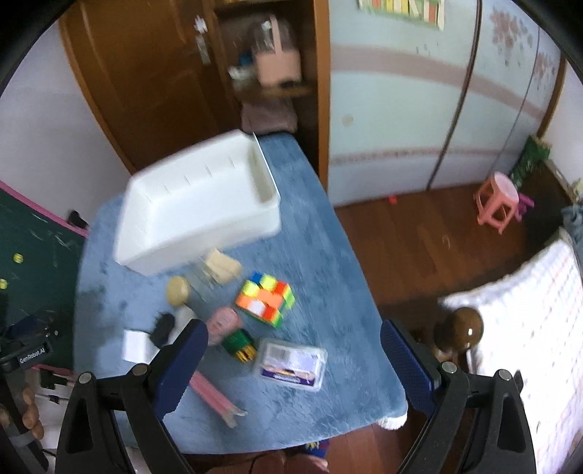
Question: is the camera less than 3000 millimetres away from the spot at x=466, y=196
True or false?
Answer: true

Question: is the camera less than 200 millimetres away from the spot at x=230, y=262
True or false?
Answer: false

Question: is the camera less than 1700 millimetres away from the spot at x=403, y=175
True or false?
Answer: true

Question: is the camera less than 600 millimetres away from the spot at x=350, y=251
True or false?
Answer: true

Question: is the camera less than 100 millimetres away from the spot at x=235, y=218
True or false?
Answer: false

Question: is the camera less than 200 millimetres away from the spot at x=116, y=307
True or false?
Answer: false

